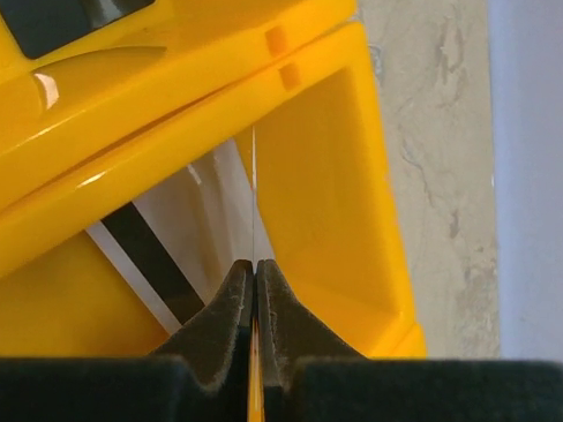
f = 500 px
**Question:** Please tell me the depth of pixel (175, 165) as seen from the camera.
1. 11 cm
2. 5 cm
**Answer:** 1.

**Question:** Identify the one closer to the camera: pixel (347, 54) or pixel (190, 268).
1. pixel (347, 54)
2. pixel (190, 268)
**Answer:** 1.

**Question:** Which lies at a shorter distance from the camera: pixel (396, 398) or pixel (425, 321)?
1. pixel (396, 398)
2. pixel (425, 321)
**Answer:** 1.

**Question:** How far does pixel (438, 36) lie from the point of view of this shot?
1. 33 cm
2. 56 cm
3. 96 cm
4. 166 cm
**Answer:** 1.

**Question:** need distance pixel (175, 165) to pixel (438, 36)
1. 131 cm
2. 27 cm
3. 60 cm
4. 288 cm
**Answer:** 2.

